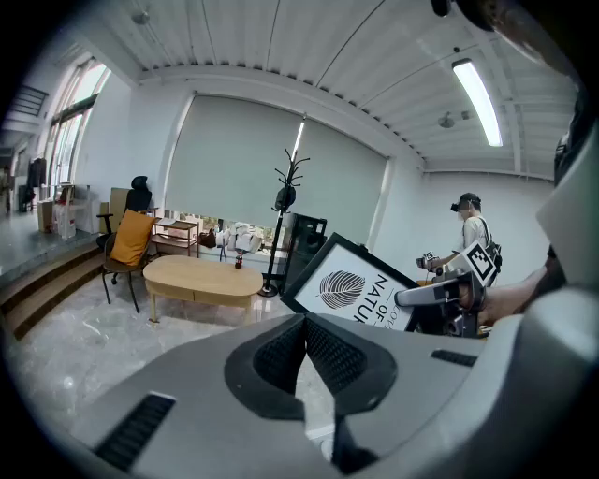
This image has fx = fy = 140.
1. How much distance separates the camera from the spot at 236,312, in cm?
127.3 cm
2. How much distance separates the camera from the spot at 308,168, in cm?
198.7 cm
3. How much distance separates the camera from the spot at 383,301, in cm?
19.6 cm
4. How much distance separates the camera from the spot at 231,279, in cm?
106.3 cm
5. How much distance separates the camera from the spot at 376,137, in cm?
189.9 cm
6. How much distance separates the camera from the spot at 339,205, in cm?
227.0 cm
